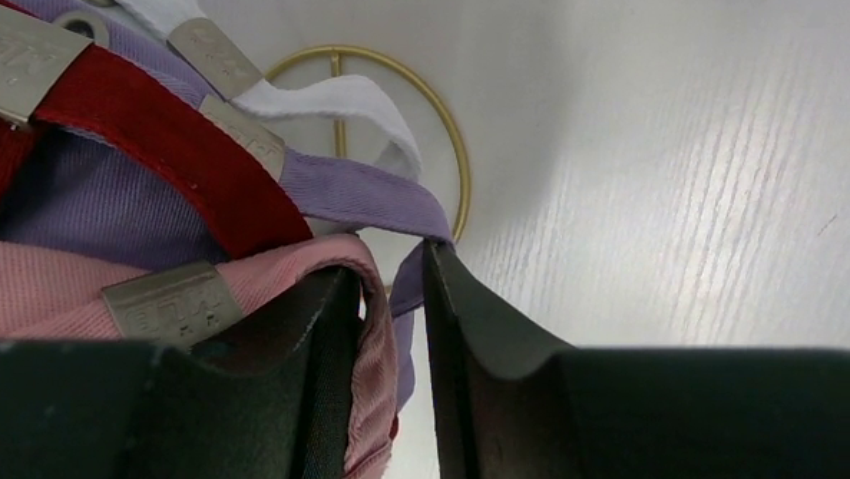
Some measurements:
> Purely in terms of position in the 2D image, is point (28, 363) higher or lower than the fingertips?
lower
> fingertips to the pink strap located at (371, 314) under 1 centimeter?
no
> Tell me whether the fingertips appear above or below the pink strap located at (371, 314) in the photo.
above
